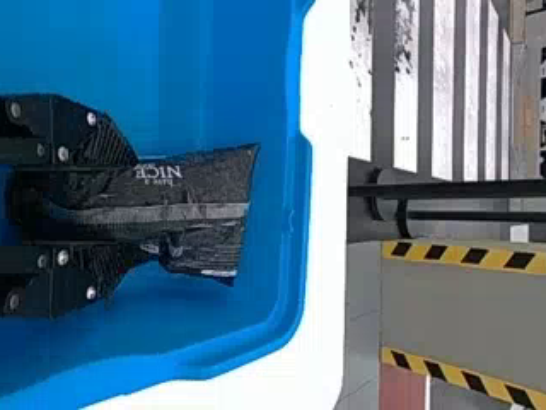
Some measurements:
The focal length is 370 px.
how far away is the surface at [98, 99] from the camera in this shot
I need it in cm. 19.8cm or so.
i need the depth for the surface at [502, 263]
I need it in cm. Its depth is about 186.8cm.
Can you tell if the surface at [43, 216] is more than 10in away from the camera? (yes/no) No.
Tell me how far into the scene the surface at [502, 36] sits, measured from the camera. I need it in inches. Roughly 201.3in.
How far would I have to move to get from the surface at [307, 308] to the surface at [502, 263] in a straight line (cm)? Straight line: 188.2cm.
